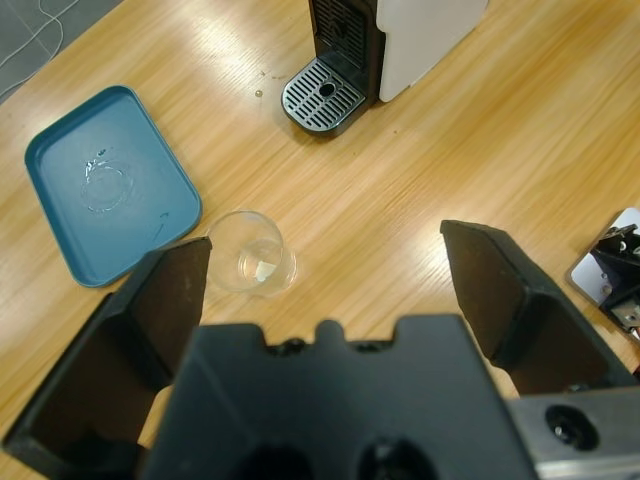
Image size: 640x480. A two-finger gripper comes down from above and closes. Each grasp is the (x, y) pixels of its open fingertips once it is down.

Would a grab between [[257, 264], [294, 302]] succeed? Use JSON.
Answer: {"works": true}

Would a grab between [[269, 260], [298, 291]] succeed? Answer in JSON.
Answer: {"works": true}

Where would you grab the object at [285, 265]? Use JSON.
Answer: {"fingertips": [[264, 265], [290, 300]]}

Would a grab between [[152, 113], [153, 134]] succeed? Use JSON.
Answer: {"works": false, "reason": "slips"}

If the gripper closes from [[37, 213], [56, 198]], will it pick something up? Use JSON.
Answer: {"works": true}

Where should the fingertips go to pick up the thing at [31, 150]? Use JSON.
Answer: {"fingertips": [[157, 151], [175, 139]]}

